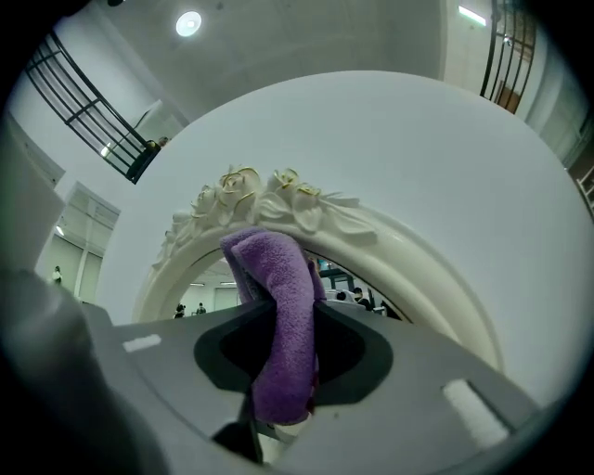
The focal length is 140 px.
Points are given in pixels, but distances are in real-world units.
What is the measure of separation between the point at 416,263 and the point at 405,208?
5.2 centimetres

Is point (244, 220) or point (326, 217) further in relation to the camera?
point (244, 220)

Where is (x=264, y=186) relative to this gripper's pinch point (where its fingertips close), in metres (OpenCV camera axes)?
(-0.025, -0.101, 0.030)

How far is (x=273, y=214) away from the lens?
130 mm

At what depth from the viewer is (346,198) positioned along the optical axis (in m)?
0.112

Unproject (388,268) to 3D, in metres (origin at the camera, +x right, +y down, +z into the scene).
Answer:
(0.065, 0.025, 0.087)

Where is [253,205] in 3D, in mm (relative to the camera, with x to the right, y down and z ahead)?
(-43, -28, 137)

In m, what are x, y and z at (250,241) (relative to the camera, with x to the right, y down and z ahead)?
(-0.037, 0.007, 0.110)

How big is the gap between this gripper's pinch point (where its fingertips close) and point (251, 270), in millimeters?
37

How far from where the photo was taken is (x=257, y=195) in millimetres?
137

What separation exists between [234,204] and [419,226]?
18.0cm

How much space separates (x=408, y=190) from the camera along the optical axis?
113mm

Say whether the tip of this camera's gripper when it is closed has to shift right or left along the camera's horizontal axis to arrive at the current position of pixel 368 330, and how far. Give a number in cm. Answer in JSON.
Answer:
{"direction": "right", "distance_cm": 4.1}

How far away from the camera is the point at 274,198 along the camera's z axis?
5.09 inches

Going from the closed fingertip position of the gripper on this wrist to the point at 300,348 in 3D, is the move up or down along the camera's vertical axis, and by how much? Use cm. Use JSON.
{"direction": "down", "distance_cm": 2.4}

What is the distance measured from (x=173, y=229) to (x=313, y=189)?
0.203 meters

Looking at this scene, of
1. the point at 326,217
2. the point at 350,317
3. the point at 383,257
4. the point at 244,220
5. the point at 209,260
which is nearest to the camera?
the point at 350,317

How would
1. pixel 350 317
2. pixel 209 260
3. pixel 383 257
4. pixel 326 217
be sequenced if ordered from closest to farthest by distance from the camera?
pixel 350 317 < pixel 383 257 < pixel 326 217 < pixel 209 260

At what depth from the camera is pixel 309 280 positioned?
99 millimetres

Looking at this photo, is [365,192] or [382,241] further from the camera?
[365,192]

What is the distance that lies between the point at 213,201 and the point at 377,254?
0.572 ft

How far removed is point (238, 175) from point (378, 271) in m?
0.161

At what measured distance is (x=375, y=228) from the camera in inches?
3.84

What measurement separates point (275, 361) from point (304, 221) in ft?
0.357

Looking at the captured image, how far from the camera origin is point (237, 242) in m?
0.112

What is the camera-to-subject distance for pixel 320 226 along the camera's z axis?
113 mm

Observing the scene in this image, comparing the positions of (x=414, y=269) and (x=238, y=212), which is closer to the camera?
(x=414, y=269)
